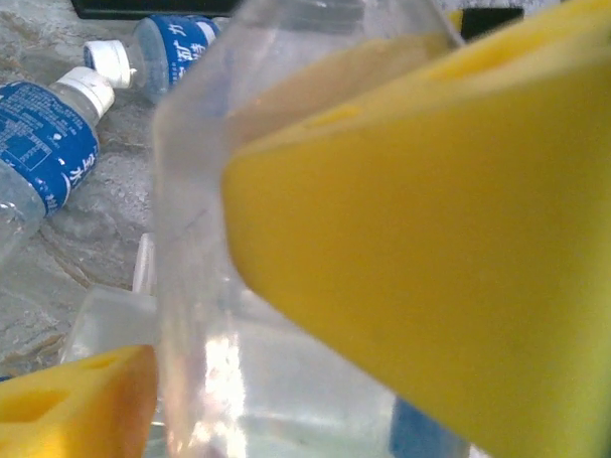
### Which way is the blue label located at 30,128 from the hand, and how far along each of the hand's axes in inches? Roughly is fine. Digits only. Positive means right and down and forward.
[-6, -1, +5]

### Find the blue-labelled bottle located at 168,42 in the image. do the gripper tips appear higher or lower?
lower

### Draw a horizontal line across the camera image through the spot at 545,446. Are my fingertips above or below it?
above

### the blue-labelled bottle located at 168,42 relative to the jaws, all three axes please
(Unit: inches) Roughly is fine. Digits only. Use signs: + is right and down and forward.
[-4, -3, +9]

